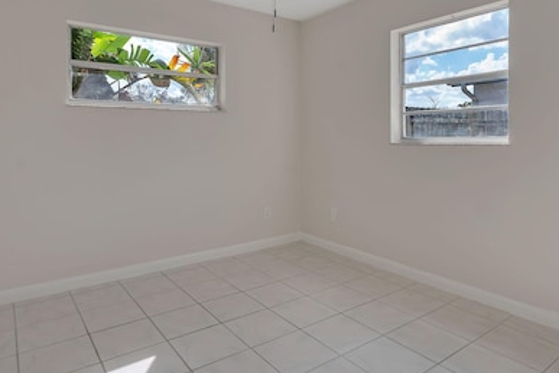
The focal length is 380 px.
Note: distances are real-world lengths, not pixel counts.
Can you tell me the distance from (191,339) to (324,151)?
2.38 metres

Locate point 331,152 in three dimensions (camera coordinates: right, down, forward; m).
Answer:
(0.55, -0.38, 4.01)

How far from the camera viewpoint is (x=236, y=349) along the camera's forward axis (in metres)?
2.27

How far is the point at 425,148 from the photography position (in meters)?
3.13

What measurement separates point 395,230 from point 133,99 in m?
2.61

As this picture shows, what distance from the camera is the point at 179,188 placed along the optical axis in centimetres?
355

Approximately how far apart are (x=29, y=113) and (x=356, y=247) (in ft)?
10.1

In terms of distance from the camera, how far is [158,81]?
3368mm

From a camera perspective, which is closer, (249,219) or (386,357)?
(386,357)

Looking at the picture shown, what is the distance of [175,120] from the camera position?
3.44 meters

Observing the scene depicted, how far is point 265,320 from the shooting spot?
103 inches

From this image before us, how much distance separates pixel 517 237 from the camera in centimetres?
264

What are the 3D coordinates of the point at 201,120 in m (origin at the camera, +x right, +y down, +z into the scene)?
(-0.76, -0.65, 3.60)

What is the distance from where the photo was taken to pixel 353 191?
3815mm

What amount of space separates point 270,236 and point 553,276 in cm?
256

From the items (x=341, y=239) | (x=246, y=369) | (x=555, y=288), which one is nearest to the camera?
(x=246, y=369)

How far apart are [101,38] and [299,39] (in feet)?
7.11

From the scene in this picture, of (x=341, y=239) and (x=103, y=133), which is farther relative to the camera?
(x=341, y=239)

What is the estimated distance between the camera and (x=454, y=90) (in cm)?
296

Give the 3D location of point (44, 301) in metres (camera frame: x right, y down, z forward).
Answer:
(-1.75, 0.83, 2.88)

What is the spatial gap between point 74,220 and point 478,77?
332cm

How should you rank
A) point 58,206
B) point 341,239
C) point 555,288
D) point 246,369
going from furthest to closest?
point 341,239
point 58,206
point 555,288
point 246,369
